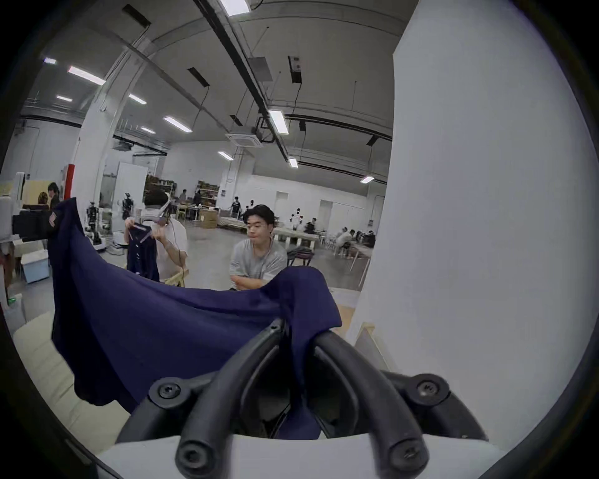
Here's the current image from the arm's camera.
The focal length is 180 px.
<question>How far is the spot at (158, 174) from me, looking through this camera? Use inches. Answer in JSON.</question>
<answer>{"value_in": 279.4}</answer>
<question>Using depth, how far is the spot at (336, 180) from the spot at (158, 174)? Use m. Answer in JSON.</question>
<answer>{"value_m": 9.249}</answer>
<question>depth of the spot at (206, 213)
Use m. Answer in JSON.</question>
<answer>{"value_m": 6.736}</answer>
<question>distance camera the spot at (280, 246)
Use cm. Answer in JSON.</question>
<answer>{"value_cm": 132.4}</answer>
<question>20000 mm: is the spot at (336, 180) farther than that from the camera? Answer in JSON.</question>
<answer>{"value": false}</answer>
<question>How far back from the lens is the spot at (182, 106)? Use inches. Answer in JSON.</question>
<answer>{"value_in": 169.5}</answer>
